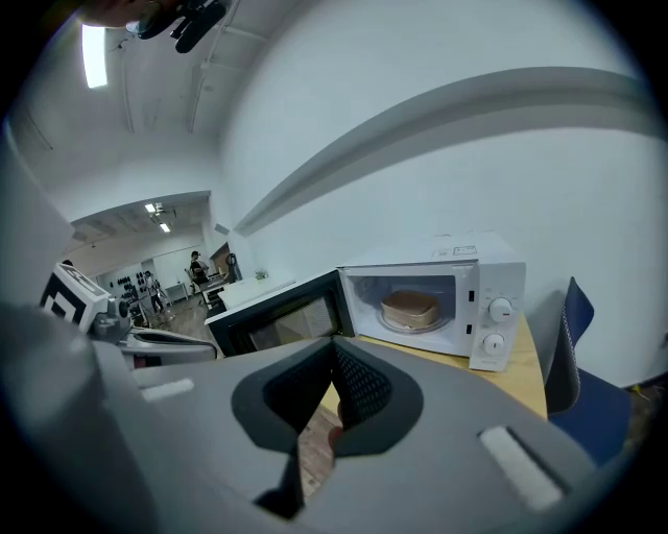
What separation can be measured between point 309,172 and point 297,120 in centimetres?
31.1

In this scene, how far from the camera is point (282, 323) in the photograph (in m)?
0.365

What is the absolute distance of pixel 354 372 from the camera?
82 millimetres

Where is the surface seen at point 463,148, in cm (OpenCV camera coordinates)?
(47.5, -41.7, 40.0)

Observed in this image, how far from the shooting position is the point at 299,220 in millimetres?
1148

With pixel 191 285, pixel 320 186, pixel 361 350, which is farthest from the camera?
pixel 191 285

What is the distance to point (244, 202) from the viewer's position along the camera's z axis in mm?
1414

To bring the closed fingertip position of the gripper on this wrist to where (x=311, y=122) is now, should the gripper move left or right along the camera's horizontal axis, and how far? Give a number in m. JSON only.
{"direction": "left", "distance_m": 0.105}

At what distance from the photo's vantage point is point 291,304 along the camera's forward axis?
0.372m

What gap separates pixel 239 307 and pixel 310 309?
0.586 ft

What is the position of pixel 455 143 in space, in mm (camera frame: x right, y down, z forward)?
(452, -443, 413)

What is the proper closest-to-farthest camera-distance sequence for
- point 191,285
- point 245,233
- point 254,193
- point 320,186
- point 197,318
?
point 320,186
point 254,193
point 245,233
point 197,318
point 191,285

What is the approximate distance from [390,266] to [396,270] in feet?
0.049

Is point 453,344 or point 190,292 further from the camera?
point 190,292

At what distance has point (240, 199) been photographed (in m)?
1.484

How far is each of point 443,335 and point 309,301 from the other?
1.175 feet

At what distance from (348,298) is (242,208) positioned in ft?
5.205

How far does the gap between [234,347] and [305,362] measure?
322mm

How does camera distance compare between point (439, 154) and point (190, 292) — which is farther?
point (190, 292)

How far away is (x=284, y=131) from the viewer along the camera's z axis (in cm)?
78.0

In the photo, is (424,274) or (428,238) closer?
(424,274)

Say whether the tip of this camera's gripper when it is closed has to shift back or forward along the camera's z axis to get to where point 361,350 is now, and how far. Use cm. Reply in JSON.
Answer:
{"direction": "back", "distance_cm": 1.9}

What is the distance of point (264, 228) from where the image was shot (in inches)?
62.42

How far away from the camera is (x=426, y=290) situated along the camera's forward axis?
55.3 cm

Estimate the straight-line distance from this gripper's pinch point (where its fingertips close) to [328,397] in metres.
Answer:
0.330

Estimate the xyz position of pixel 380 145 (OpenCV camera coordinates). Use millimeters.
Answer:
(213, -535, 608)

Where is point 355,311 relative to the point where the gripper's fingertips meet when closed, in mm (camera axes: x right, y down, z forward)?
(75, 101, 373)
